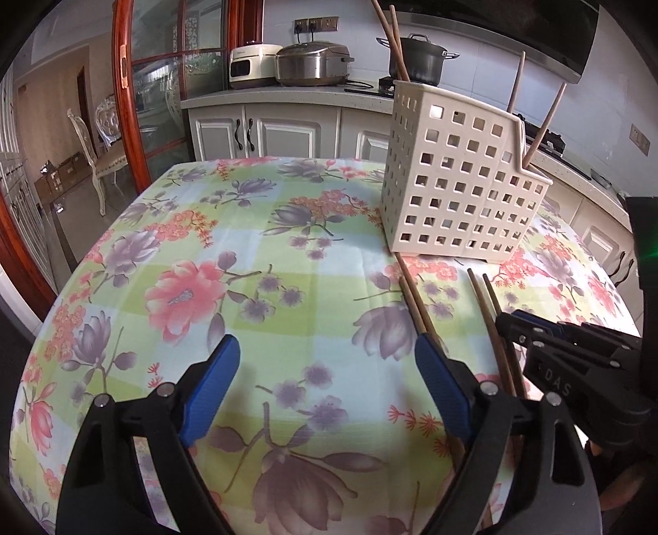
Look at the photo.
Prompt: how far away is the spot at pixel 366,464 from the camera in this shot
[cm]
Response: Approximately 10.6 cm.

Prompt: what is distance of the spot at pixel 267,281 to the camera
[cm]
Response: Around 19.7 cm.

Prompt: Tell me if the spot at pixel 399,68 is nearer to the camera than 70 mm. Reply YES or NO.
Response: NO.

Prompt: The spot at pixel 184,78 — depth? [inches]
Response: Its depth is about 33.8 in.

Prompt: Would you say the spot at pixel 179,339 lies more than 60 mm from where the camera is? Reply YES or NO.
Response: YES.

